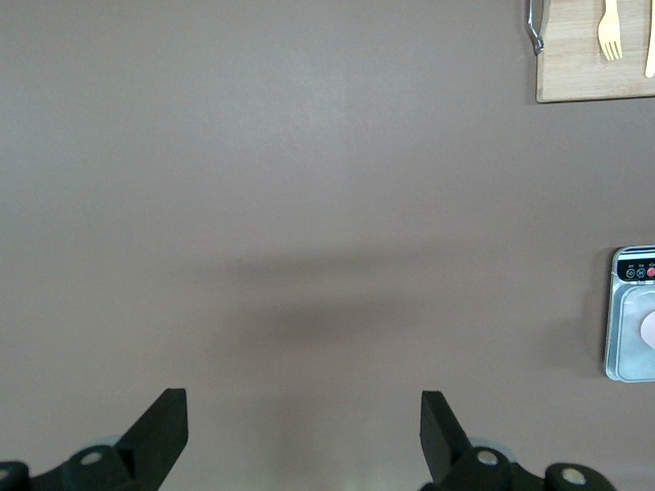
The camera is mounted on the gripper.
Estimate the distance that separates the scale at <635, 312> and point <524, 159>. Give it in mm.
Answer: 267 millimeters
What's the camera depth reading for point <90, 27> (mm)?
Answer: 489 millimeters
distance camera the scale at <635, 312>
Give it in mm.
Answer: 549 millimeters
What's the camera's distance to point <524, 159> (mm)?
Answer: 531 millimeters
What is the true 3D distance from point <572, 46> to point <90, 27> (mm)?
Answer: 609 millimeters
